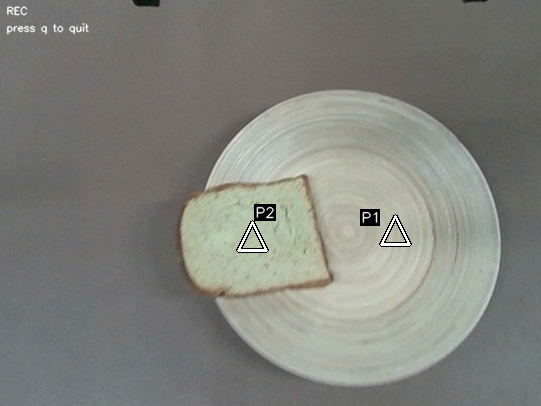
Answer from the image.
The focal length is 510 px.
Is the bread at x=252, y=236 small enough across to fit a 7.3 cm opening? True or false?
False
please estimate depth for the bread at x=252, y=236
Around 49.0 cm.
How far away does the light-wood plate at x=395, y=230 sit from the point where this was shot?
Depth: 53.6 cm.
